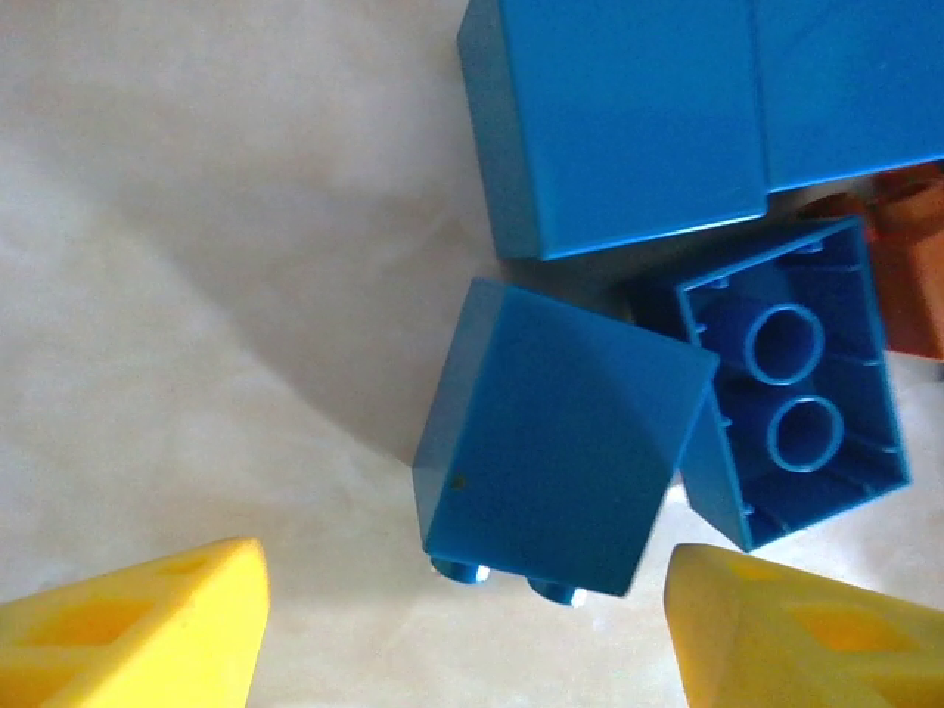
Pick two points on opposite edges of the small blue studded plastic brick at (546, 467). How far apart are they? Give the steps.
Real span ≈ 4.0 cm
Endpoints: (512, 573), (597, 315)
Span in the image = √((597 − 512)² + (573 − 315)²) = 272 px
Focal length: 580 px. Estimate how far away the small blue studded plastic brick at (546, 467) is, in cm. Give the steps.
Distance = focal length × real span / span in the image = 580 × 4.0 / 272 = 8.5 cm
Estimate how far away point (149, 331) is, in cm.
9.9
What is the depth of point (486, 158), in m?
0.095
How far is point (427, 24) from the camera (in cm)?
9.6
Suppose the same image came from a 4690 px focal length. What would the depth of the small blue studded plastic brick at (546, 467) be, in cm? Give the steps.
Distance = focal length × real span / span in the image = 4690 × 4.0 / 272 = 69.0 cm
